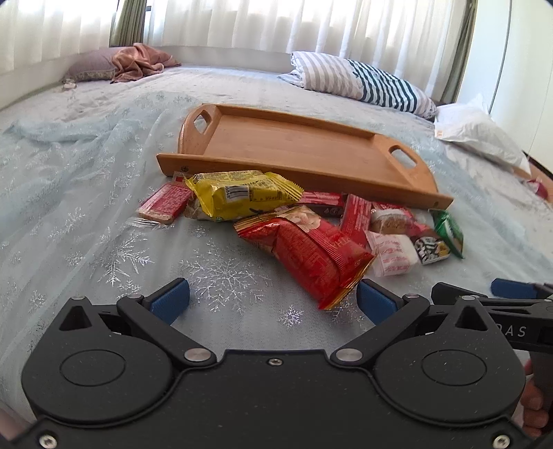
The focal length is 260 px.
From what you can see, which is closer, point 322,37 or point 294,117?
point 294,117

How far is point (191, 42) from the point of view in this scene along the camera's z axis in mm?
1323

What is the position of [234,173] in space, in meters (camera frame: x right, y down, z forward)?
(-0.036, -0.040, 0.226)

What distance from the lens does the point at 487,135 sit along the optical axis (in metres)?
0.783

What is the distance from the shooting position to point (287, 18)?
126.9 centimetres

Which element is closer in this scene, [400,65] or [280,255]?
[280,255]

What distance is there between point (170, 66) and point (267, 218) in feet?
4.932

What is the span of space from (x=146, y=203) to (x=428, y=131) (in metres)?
1.159

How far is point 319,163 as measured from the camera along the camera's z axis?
1.098 ft

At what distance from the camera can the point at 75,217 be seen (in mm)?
167

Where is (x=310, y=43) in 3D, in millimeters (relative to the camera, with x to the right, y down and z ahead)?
(222, -1119, 1378)

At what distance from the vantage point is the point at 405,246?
199 millimetres

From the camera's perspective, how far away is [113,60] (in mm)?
779

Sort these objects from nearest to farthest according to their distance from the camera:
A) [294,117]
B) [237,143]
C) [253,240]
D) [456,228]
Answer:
[253,240] → [456,228] → [237,143] → [294,117]

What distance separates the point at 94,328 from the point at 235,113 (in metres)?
0.451

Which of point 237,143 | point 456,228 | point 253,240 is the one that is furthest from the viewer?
point 237,143

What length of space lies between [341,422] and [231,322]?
4.37 inches

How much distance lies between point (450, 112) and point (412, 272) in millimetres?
1430

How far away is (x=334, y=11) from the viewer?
1229 mm

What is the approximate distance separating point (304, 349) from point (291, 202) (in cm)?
11.0

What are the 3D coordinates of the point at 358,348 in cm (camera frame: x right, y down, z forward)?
(2.3, 3.6, 6.2)

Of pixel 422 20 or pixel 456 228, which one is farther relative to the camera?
pixel 422 20

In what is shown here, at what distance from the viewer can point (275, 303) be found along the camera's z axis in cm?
15.5
